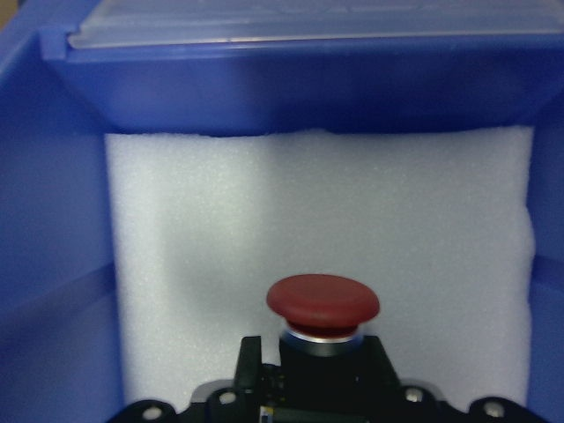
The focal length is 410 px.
**How long do you think the red button located at [326, 306] is (inches)?**
1.5

**What's the range from the camera to the red button located at [326, 306] (inches)?**
5.3

